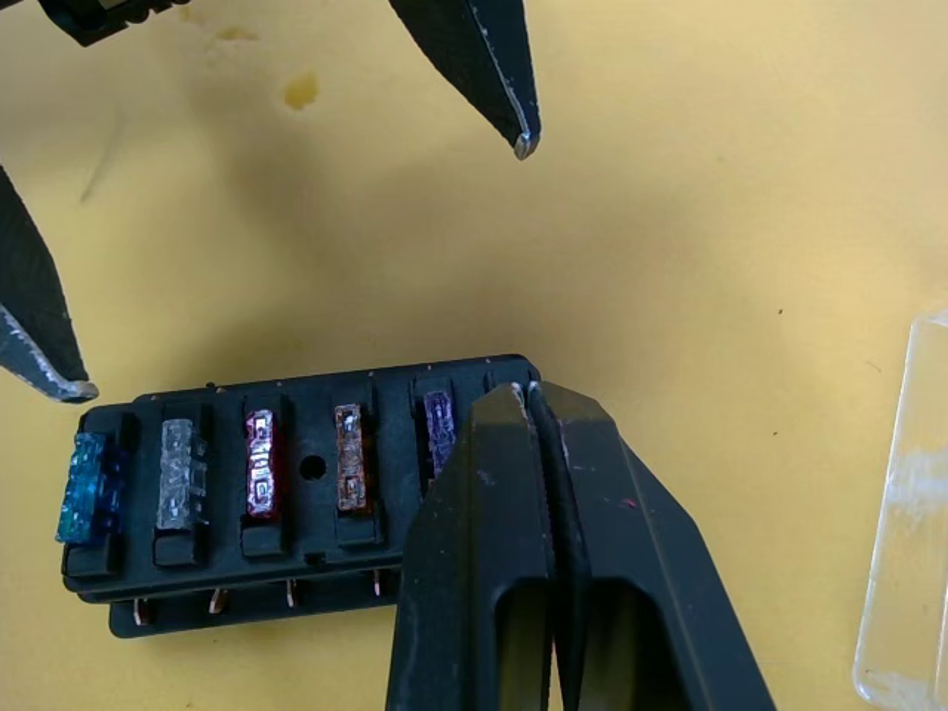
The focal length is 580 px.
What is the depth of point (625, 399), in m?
0.136
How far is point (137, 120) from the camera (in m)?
0.173
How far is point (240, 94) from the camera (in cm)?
17.6
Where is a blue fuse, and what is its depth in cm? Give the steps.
Pixel: (91, 514)
Endpoints: (85, 543), (106, 436)
Apparent size = sqrt((106 - 85)^2 + (543 - 436)^2) = 109 px
Physical size: about 2.0 cm
Depth = focal length * physical size / apparent size = 580 * 2.0 / 109 = 10.6 cm
